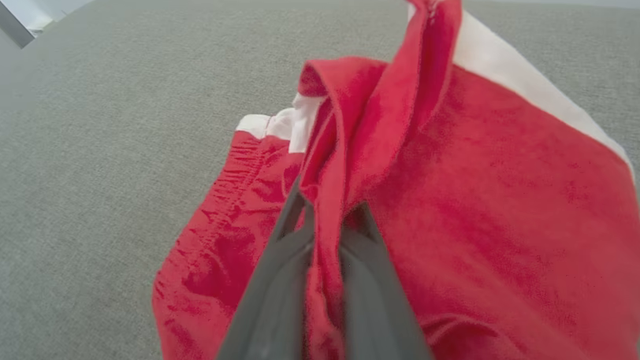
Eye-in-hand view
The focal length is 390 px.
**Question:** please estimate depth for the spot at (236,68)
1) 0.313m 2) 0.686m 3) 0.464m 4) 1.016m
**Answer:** 1)

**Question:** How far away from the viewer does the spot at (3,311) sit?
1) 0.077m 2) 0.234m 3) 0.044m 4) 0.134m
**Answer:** 2)

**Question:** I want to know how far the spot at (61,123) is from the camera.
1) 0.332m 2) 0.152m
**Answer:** 1)

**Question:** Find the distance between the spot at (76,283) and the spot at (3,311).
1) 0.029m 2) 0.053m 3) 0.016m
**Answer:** 2)

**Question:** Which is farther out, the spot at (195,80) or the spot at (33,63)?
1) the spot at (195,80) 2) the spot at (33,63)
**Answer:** 2)

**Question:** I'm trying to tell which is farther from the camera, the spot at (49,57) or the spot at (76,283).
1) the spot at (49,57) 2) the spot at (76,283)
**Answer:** 1)

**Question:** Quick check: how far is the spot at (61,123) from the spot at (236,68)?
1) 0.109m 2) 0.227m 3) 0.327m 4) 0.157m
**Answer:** 4)

